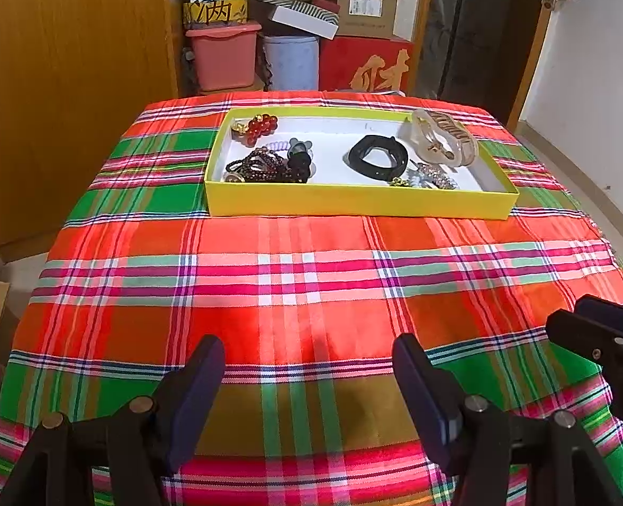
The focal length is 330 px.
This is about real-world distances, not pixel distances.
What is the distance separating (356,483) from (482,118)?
21.34 inches

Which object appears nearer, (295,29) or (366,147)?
(366,147)

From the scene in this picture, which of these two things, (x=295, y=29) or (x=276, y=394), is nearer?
(x=276, y=394)

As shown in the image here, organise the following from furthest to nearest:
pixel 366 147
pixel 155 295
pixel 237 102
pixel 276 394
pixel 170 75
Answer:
1. pixel 170 75
2. pixel 237 102
3. pixel 366 147
4. pixel 155 295
5. pixel 276 394

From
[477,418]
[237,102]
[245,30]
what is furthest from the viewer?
[245,30]

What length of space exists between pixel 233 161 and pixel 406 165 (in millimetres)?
169

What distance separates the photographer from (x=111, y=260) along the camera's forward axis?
217 mm

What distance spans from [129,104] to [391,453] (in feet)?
2.67

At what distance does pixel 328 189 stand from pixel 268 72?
3.053 feet

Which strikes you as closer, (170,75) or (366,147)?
(366,147)

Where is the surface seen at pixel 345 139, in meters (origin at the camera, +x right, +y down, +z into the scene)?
(0.039, -0.129, 0.354)

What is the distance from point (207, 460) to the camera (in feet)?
0.45

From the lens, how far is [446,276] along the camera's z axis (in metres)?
0.23

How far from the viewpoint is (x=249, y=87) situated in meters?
0.93

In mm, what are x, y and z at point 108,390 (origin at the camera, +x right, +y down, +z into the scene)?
(-120, 82, 153)

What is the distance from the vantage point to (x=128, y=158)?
31.8cm

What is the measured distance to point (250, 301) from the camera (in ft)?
0.67

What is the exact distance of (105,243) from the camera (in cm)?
22.9

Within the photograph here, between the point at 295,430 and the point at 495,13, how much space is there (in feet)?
7.36

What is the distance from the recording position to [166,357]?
0.17m

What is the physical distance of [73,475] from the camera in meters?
0.05

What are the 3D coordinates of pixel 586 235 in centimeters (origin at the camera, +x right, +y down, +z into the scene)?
(31.6, -2.1, 27.5)

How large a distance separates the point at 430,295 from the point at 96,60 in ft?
2.56
